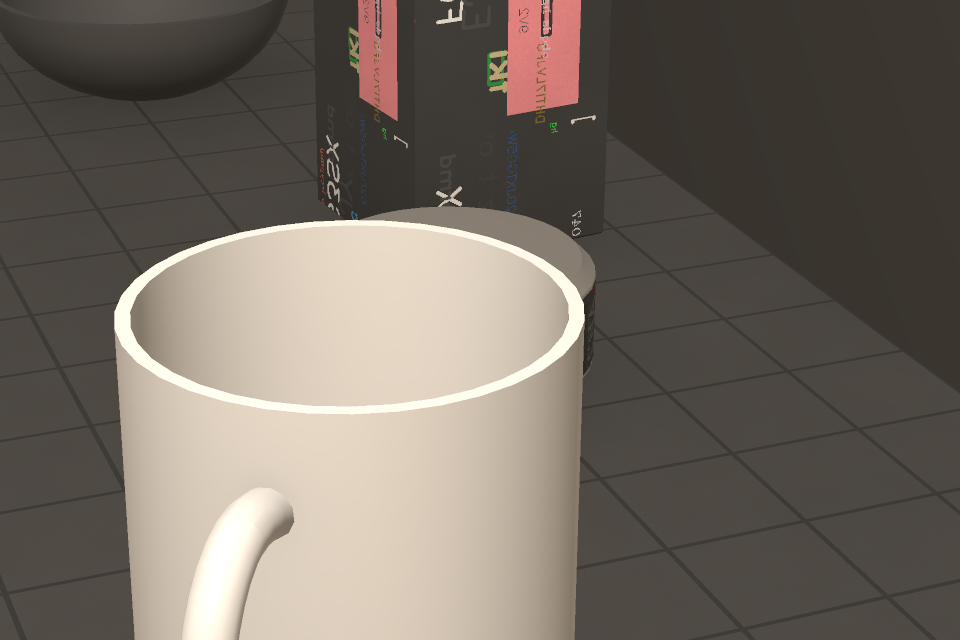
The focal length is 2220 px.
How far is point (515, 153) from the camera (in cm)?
72.2
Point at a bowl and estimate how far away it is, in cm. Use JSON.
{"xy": [139, 48], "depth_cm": 83.1}
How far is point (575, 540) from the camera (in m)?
0.442
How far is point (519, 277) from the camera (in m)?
0.456
